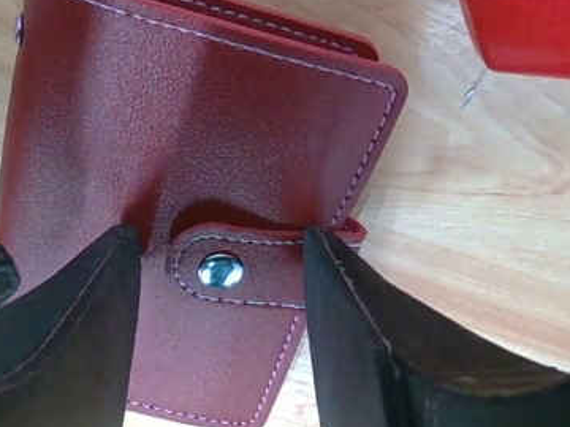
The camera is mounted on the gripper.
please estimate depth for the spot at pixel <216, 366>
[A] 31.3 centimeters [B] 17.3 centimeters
[B] 17.3 centimeters

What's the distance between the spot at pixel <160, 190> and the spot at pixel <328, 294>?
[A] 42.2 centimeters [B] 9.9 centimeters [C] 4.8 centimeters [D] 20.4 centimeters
[C] 4.8 centimeters

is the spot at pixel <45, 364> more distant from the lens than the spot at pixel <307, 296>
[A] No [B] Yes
[A] No

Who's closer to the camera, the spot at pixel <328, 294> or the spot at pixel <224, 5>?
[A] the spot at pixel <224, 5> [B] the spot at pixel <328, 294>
[B] the spot at pixel <328, 294>

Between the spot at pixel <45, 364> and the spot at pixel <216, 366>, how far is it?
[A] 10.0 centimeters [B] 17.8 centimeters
[A] 10.0 centimeters

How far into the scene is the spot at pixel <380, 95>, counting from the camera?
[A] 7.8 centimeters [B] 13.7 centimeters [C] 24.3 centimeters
[B] 13.7 centimeters

